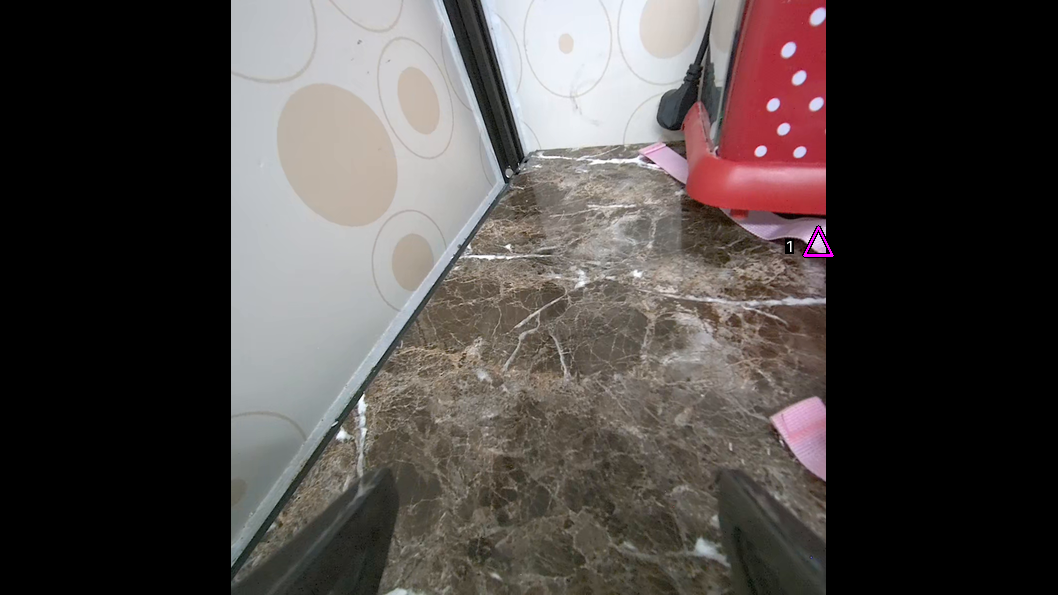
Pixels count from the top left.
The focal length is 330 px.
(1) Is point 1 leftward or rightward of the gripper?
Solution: right
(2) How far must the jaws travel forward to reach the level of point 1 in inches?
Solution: 5.4 inches
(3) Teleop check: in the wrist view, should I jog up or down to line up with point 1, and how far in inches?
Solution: up by 0.9 inches
